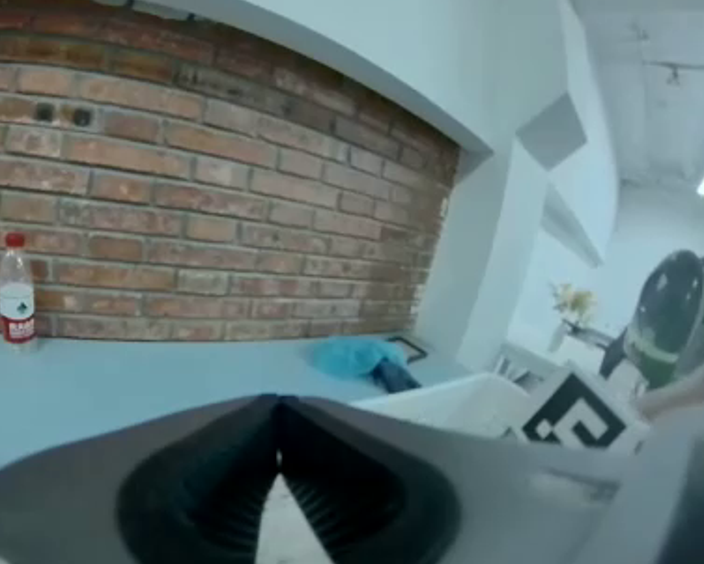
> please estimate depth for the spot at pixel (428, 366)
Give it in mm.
about 825 mm
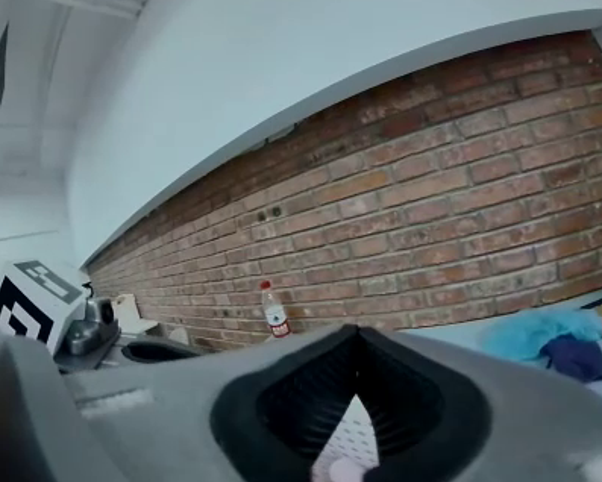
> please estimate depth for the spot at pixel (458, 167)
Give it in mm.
about 444 mm
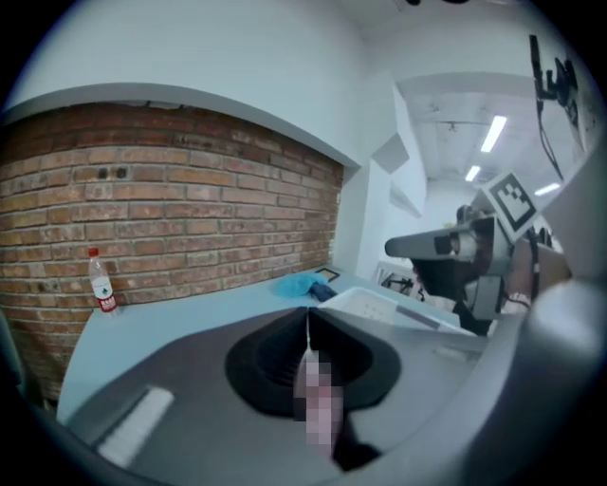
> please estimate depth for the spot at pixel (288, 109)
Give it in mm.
about 408 mm
